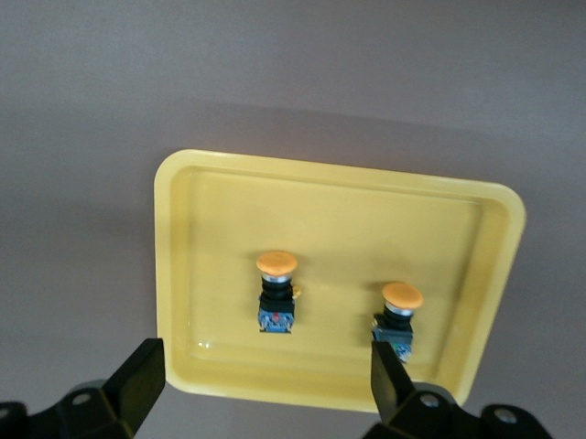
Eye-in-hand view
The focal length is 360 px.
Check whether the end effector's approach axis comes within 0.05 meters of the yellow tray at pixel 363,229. no
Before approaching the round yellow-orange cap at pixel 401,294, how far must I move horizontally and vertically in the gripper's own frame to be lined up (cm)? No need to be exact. 12 centimeters to the right, then 3 centimeters down
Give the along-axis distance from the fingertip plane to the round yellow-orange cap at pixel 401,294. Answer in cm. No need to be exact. ~18 centimeters
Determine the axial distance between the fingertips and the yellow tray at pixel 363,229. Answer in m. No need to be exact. ~0.19 meters
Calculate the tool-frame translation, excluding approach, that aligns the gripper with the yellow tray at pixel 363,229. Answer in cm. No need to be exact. 8 centimeters to the right, then 3 centimeters up
